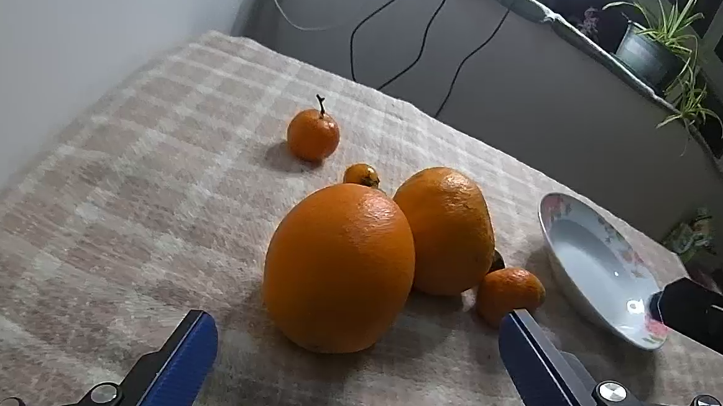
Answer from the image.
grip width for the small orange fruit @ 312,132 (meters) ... 0.037
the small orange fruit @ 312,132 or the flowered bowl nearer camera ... small orange fruit
